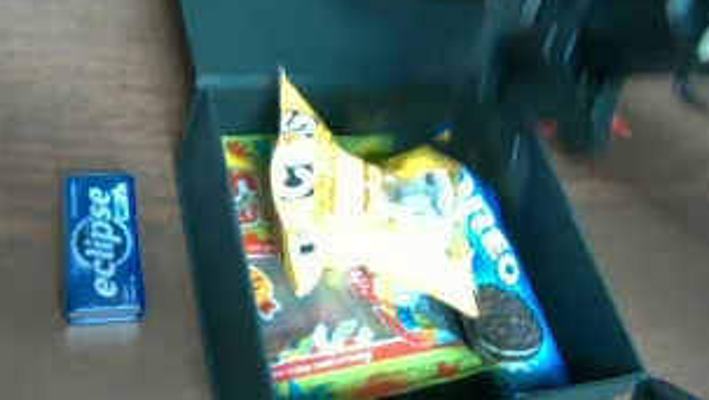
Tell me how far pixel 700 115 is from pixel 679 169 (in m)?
0.071

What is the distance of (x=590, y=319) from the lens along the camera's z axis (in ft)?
1.393

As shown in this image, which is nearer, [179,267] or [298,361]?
[298,361]

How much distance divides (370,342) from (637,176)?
29.0 cm

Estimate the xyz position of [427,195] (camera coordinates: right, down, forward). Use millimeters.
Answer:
(38, -3, 427)

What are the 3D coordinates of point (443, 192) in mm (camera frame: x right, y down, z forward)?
(48, -5, 431)

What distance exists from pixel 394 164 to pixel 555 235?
98mm

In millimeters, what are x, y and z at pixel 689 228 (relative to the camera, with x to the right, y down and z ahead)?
(237, 19, 578)

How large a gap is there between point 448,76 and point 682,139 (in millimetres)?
270

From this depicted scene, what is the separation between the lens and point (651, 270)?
0.544 metres

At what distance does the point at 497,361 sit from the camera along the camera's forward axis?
42.2cm

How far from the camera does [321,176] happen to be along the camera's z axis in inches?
15.26

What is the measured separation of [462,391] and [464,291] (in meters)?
0.052

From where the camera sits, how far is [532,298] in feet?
1.441

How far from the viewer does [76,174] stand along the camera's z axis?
41.9cm

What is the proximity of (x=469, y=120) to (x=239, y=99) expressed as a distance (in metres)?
0.146

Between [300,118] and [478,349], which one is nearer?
[300,118]

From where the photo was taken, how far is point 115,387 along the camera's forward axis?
373mm

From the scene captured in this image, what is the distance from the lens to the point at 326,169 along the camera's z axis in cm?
38.8

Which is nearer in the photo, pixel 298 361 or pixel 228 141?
pixel 298 361

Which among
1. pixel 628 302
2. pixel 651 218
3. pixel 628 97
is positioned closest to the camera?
pixel 628 302

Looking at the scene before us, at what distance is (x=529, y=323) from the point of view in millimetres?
427

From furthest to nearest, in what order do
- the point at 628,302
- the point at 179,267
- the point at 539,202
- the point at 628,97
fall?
the point at 628,97, the point at 628,302, the point at 539,202, the point at 179,267
